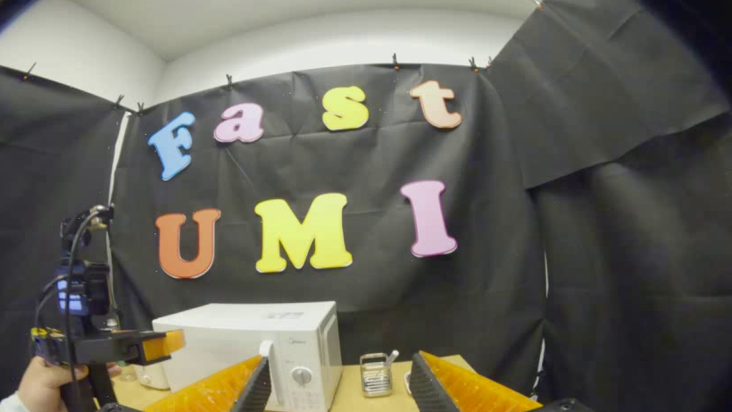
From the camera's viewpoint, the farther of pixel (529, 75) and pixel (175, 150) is pixel (175, 150).
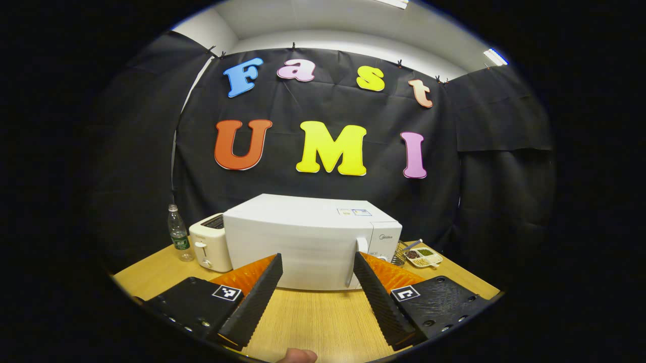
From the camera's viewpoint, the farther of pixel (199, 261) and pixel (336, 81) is pixel (336, 81).
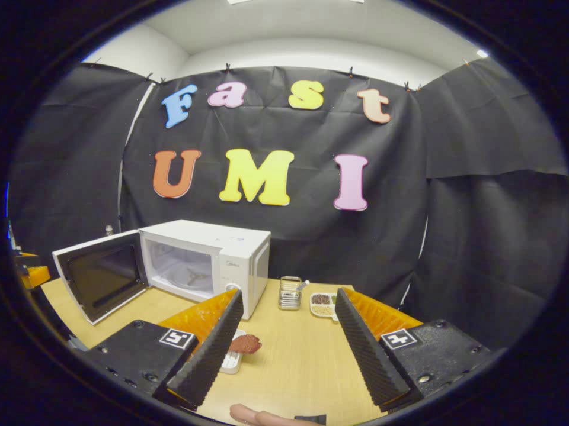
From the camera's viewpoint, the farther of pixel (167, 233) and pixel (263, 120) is pixel (263, 120).
